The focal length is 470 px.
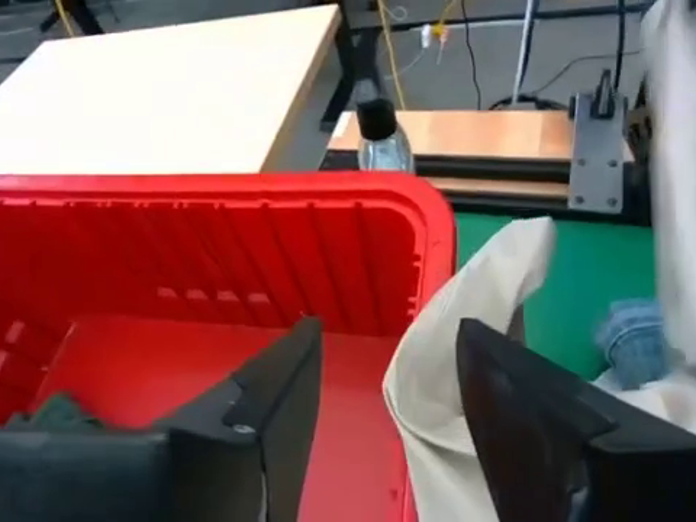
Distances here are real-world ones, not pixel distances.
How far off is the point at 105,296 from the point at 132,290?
4.4 centimetres

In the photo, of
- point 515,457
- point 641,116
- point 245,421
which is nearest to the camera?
point 245,421

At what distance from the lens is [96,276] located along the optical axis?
17.55 inches

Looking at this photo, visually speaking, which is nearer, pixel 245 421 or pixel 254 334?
pixel 245 421

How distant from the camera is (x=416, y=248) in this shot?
0.281m

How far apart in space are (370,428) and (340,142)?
40.1cm

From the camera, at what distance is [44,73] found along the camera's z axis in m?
0.955

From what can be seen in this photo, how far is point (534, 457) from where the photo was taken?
76mm

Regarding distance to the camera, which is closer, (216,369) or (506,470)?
(506,470)

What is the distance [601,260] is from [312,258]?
11.57 inches

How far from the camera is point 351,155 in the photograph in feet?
2.033

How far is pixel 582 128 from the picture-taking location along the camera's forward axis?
549 millimetres

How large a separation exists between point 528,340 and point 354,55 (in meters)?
2.052

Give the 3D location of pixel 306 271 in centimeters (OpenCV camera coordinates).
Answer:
(-3.4, 0.9, 38.1)

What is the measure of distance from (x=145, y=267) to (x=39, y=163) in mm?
494

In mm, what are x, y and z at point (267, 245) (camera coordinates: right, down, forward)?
(-62, -12, 363)

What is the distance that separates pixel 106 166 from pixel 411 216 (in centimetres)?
60.2

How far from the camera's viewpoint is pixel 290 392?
0.244ft

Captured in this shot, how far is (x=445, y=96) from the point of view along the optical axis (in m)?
2.005

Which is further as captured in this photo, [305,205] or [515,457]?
[305,205]

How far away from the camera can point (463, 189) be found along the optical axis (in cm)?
54.8

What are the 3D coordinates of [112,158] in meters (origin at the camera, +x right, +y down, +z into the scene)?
(-0.367, -0.159, 0.724)

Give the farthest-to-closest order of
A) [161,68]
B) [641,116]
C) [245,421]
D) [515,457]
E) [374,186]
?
[161,68] > [641,116] > [374,186] > [515,457] > [245,421]
